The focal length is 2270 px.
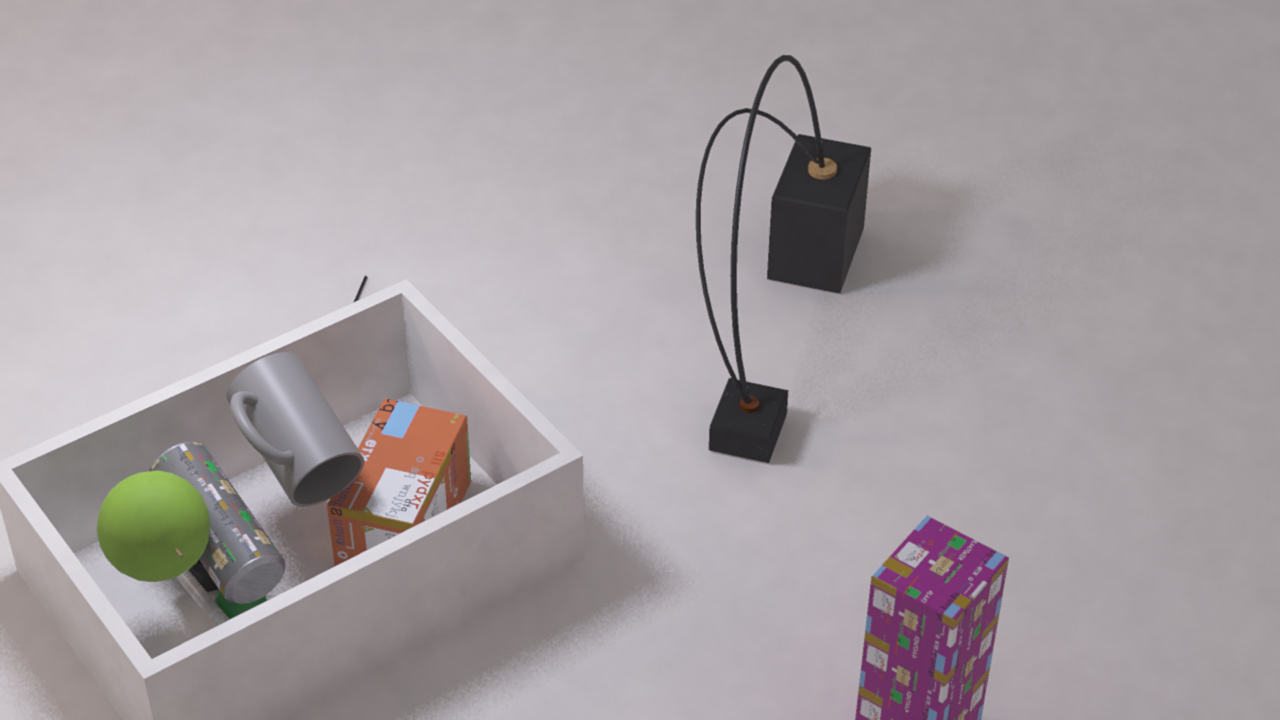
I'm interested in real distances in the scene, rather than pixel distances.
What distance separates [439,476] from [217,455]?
20.5cm

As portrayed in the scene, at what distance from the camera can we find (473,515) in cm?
172.7

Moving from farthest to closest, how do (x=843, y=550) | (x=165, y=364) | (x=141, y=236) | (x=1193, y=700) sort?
(x=141, y=236), (x=165, y=364), (x=843, y=550), (x=1193, y=700)

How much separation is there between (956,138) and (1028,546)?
0.553 metres

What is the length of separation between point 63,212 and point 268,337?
0.921ft

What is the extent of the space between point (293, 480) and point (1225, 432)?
80.6 cm

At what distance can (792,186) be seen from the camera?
2.049 metres

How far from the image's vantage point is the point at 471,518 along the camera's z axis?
1.728 m

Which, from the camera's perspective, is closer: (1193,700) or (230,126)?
(1193,700)

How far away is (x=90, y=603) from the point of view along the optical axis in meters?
1.654

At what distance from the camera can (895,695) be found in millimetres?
1627

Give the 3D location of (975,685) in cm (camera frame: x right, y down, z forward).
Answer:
(24.4, 23.7, 165.0)

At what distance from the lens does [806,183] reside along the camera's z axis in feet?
6.735

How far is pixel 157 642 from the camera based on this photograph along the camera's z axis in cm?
177.8

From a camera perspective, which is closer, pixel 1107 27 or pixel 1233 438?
pixel 1233 438

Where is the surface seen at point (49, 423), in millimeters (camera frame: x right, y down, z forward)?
(-511, 55, 1962)

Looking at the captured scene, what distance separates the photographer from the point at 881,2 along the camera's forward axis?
2.446 m

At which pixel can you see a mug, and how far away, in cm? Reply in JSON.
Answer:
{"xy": [294, 429], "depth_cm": 174.2}
